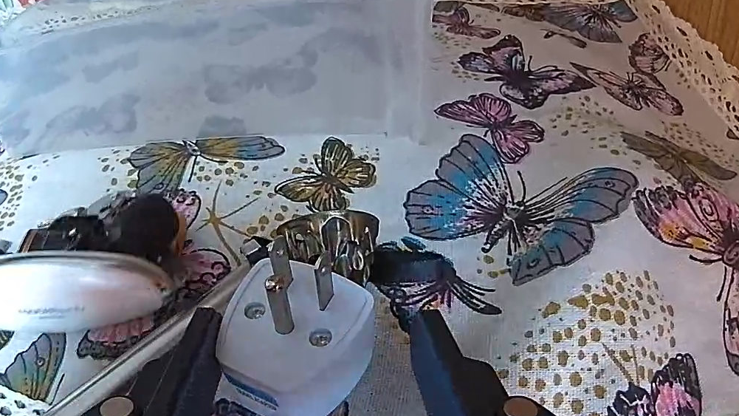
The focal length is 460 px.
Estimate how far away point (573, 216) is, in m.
0.143
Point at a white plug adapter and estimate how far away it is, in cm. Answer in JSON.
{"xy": [291, 379], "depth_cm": 9.7}
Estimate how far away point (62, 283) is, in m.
0.130
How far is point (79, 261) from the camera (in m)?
0.132
